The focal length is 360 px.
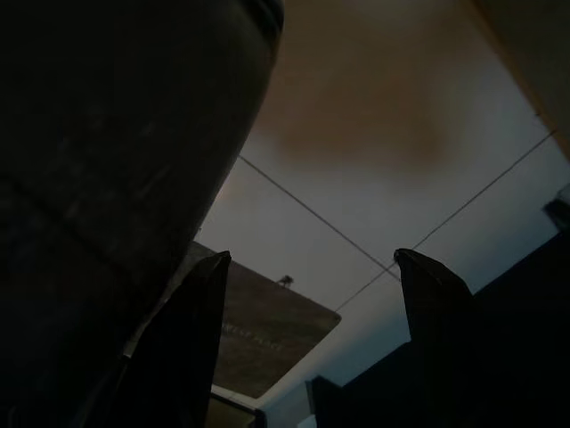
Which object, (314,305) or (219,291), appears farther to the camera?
(314,305)

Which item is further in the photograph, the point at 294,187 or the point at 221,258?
the point at 294,187

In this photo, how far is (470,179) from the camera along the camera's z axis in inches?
27.32

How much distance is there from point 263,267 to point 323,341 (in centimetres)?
27.2

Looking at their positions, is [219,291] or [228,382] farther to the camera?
[228,382]

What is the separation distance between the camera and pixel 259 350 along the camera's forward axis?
0.844 meters

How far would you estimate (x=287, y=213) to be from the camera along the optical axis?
0.679 m

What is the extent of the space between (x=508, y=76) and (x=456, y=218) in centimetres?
28.5

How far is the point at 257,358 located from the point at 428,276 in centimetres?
85.2

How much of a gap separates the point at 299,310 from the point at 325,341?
0.414 ft

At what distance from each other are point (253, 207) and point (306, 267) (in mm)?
183

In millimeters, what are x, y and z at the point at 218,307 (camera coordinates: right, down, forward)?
(-19, 30, 101)

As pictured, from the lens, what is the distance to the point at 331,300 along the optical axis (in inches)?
31.35

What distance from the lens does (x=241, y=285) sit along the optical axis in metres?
0.750

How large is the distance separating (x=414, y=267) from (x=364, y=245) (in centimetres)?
64.9

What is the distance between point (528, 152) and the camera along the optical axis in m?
0.677

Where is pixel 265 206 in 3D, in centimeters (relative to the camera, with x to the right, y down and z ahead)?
(-3.9, 0.9, 66.6)

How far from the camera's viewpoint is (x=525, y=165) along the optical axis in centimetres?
69.2

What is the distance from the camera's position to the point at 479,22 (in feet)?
1.764

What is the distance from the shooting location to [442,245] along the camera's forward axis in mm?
766

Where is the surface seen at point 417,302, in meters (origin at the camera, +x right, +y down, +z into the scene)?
(0.036, 0.028, 0.097)
